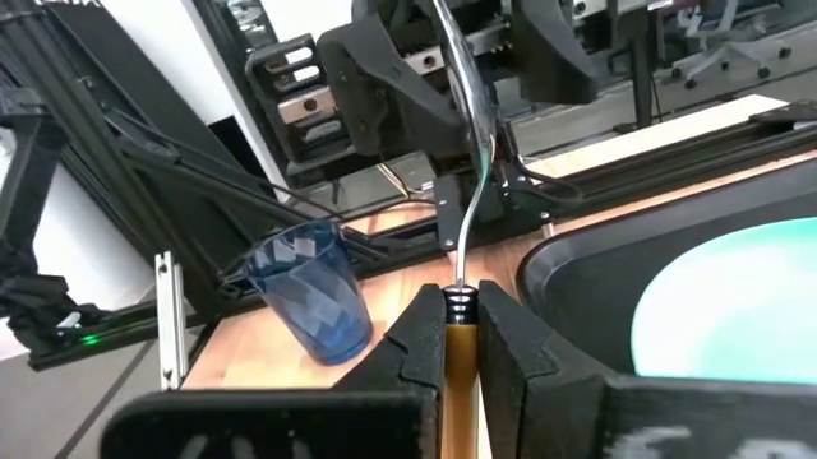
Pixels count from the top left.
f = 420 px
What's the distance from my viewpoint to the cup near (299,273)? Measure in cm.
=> 32.5
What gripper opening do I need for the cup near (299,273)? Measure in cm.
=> 7.2
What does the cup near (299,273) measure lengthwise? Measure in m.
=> 0.131
